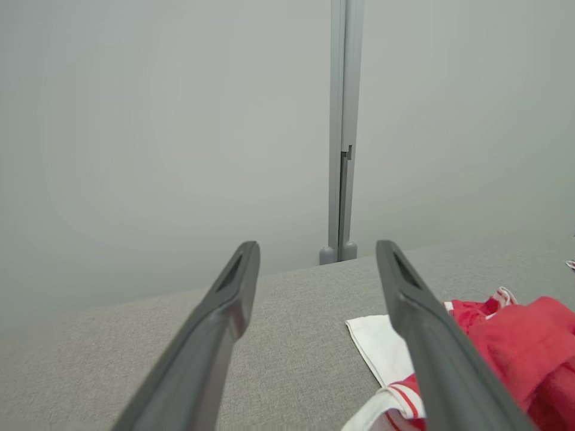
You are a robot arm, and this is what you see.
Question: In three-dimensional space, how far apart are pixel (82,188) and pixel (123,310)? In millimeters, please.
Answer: Somewhere around 287 mm.

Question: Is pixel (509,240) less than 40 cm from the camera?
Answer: No.

